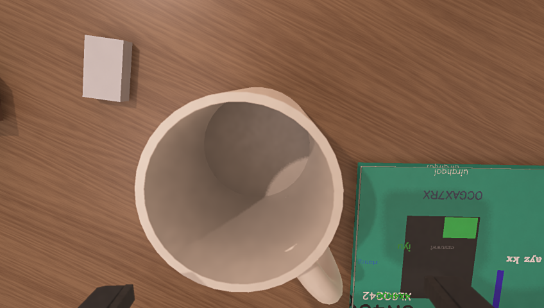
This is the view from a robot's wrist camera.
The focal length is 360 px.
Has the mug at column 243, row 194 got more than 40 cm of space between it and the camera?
No.
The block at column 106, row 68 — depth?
The block at column 106, row 68 is at a depth of 19.7 cm.
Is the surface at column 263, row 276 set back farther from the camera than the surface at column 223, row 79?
No.
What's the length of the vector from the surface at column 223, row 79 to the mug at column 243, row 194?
The real-world distance between the surface at column 223, row 79 and the mug at column 243, row 194 is approximately 6.9 cm.
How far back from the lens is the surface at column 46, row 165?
Measured from the camera, the surface at column 46, row 165 is 22.1 cm away.
